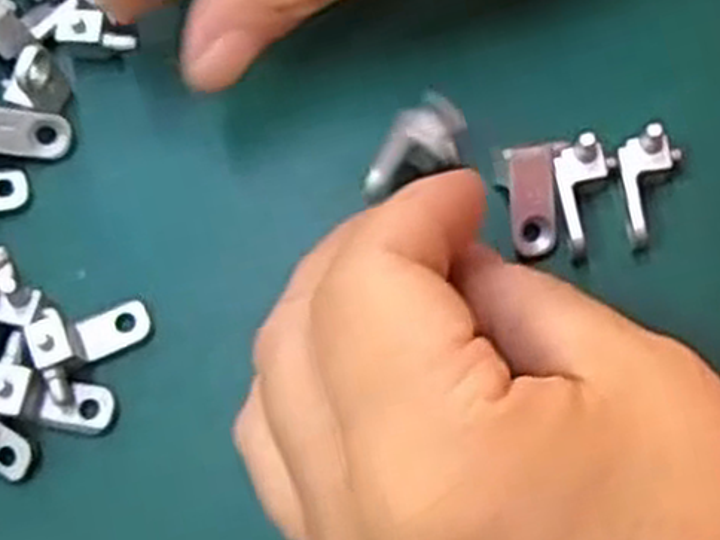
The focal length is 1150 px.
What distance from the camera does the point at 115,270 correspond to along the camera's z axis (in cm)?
25.4

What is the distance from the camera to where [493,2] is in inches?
10.53

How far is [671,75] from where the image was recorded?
0.256m

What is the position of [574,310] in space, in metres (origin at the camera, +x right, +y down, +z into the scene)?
(0.037, 0.007, 0.196)

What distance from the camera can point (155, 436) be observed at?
24.2 cm

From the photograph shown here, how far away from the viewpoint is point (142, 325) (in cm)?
24.7

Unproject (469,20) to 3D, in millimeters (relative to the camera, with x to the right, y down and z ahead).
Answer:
(25, -58, 266)

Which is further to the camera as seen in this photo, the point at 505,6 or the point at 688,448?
the point at 505,6

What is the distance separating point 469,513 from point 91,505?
109mm

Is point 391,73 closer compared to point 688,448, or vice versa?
point 688,448

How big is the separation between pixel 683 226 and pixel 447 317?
9.4 centimetres

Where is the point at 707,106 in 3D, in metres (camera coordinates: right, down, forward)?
(0.078, -0.037, 0.252)

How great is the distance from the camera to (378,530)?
161 millimetres

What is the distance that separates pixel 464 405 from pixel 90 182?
0.129 meters

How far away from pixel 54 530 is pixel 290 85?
10.7cm

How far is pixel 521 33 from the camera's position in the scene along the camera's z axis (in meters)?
0.264

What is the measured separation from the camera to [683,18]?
0.260 metres

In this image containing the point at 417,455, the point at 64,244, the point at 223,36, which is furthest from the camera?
the point at 64,244

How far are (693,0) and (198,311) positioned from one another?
133 mm

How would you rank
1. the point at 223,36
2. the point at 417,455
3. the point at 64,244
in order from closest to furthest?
the point at 417,455, the point at 223,36, the point at 64,244

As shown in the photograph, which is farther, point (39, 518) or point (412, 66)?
point (412, 66)

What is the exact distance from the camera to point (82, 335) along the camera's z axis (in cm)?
24.8

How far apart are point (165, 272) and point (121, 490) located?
47 millimetres
